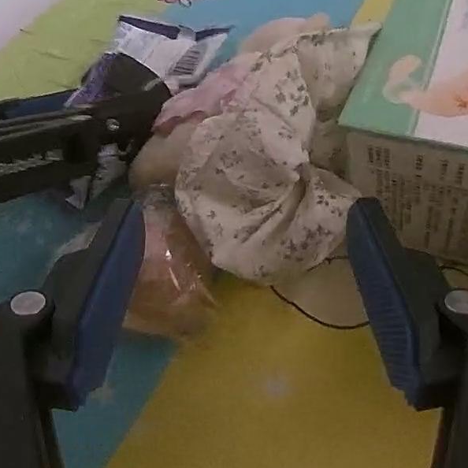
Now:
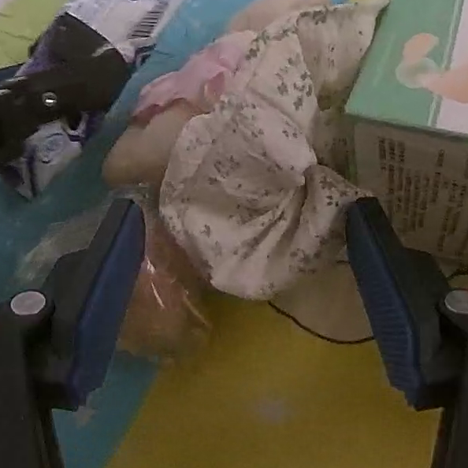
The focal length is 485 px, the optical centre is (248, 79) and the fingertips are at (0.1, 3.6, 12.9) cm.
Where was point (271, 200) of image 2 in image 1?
[269, 193]
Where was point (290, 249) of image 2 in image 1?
[282, 237]
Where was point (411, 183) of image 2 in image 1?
[396, 185]
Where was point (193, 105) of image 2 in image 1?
[210, 117]
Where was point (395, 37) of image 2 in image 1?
[385, 59]
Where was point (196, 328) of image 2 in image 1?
[207, 307]
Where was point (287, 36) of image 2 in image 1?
[287, 54]
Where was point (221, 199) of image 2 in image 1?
[226, 189]
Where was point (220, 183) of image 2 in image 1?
[225, 174]
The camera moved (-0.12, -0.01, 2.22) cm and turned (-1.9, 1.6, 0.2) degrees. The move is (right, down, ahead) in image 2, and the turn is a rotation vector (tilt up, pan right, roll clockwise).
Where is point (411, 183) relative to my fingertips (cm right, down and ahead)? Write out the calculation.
Same point in image 1: (396, 185)
Lens distortion: significant, but it mostly cancels in the depth
Corrected for the turn = (396, 185) rotated by (1.9, -1.6, -0.2) degrees = (381, 167)
Parallax in x = 381 − 411 = -30 px
Pixels from centre = 381 − 248 = 133 px
Depth = (focal length × move right − pixels from centre × move ahead) / parallax = (485 × (-0.12) − 133 × 2.22) / (-30) = (-58.2 − 295.26) / (-30) = -353.46 / (-30) = 11.8 cm
Right of the camera ≈ 4.2 cm
Down from the camera ≈ 2.7 cm
Offset = (right, down, depth) − fingertips = (4.2, 2.7, 11.8) − (0.1, 3.6, 12.9) = (4.1, -0.9, -1.1) cm
Is that point where the fingertips would close? maybe
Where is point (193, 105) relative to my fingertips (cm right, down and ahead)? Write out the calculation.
Same point in image 1: (210, 117)
Lens distortion: small
Corrected for the turn = (210, 117) rotated by (1.9, -1.6, -0.2) degrees = (197, 101)
Parallax in x = 197 − 193 = 4 px, too small to triangulate
Estimated depth ≈ 14.5 cm
Right of the camera = (x − centre x) × depth / focal length = (193 − 248) × 14.5 / 485 = -1.6 cm
Down from the camera = (y − centre y) × depth / focal length = (105 − 79) × 14.5 / 485 = 0.8 cm
Offset = (right, down, depth) − fingertips = (-1.6, 0.8, 14.5) − (0.1, 3.6, 12.9) = (-1.7, -2.8, 1.6) cm
Is that point where the fingertips would close? no
